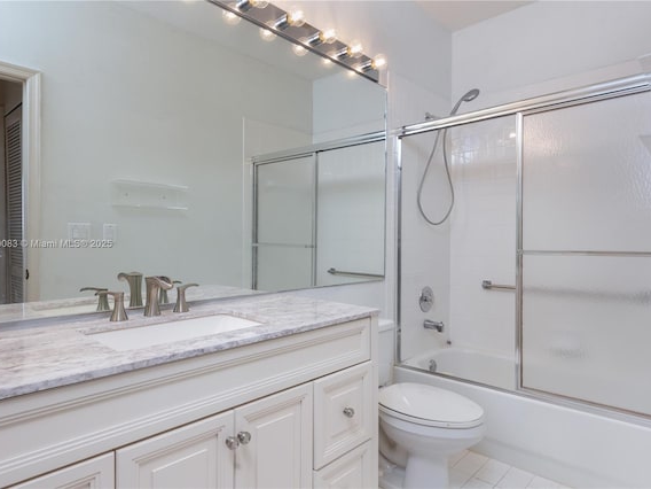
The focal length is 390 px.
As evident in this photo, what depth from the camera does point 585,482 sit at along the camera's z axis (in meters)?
1.69

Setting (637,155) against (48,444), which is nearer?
(48,444)

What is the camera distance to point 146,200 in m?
1.33

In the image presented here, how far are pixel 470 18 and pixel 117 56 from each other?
2.29 m

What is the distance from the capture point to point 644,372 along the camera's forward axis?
1.98 m

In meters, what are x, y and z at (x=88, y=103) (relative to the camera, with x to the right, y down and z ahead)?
(-0.73, -0.43, 1.20)

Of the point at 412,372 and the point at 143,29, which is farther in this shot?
the point at 412,372

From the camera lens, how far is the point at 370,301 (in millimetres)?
2146

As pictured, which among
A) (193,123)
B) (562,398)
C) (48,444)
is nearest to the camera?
(48,444)

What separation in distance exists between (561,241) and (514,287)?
400 mm

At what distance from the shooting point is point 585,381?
6.79 feet

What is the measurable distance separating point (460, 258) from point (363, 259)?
35.6 inches

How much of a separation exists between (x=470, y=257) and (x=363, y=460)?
1733mm

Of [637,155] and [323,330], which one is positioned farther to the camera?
[637,155]

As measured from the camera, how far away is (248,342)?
3.08ft

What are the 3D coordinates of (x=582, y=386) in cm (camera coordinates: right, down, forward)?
(138, 76, 204)

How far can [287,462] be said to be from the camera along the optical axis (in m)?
1.04

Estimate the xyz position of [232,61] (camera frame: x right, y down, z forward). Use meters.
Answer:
(-0.37, -0.73, 1.56)

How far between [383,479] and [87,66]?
201 cm

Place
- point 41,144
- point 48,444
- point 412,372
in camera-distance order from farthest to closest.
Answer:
point 412,372
point 41,144
point 48,444

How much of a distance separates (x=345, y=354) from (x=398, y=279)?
3.78ft

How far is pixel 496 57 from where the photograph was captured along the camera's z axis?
256 centimetres

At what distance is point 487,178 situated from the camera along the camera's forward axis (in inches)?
101
